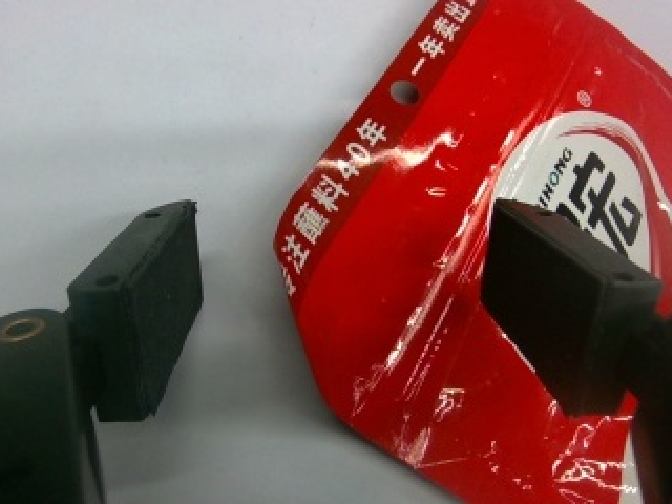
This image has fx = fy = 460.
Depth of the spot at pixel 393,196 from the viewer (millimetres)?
111 mm.
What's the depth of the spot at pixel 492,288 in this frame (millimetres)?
104 mm.
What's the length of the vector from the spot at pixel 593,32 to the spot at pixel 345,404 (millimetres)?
144 mm.
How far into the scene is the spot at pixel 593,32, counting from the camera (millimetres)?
152 mm.
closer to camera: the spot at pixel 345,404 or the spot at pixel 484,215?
The spot at pixel 345,404.
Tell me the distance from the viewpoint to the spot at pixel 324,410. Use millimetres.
100 mm.
